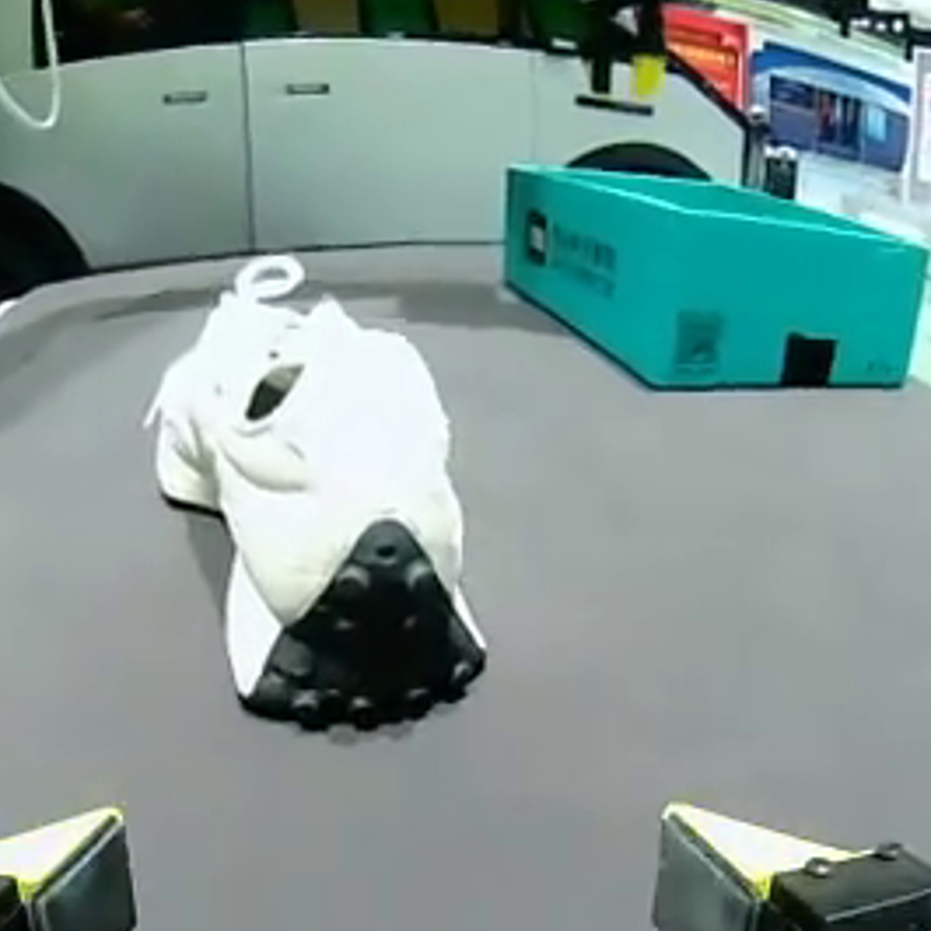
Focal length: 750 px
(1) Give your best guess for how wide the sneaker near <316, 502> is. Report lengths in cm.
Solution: approximately 7.8 cm
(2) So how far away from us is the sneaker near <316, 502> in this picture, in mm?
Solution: approximately 225 mm
